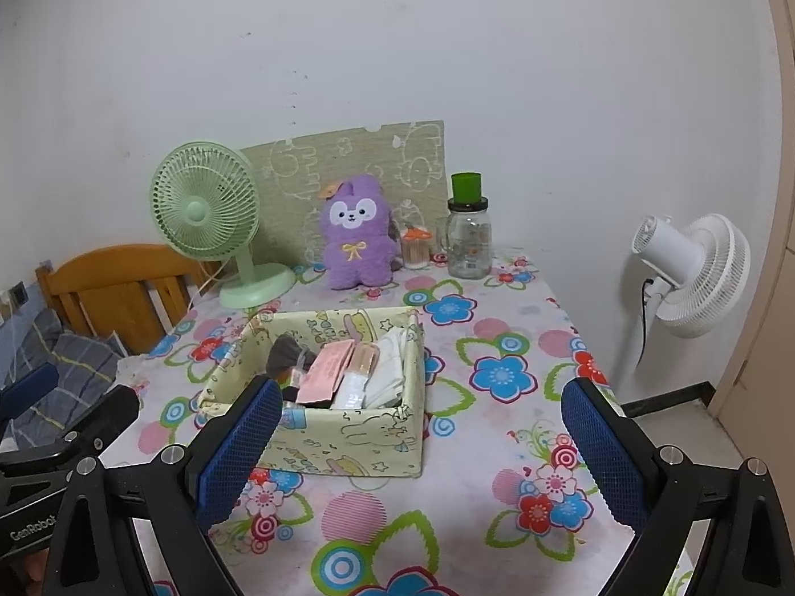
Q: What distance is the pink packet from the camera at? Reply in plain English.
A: Approximately 12.0 in.
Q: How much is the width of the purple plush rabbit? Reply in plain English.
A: Just about 4.9 in.
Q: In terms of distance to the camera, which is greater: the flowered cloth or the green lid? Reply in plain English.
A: The more distant is the green lid.
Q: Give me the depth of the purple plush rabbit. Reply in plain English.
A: That's 24.3 in.
